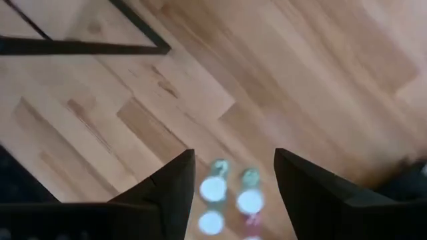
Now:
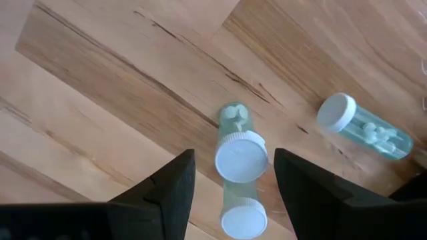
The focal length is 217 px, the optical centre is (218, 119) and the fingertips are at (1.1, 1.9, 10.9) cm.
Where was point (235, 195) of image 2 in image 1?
[207, 207]
